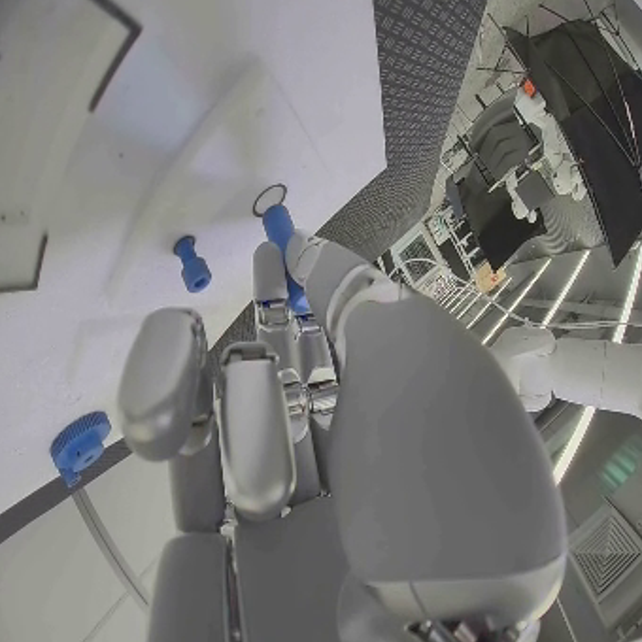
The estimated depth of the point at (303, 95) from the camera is 10 cm.
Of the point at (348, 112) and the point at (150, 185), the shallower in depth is the point at (150, 185).
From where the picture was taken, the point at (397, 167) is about 24 cm away.
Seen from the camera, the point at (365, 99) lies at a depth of 12 cm.
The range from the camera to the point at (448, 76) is 14 cm.
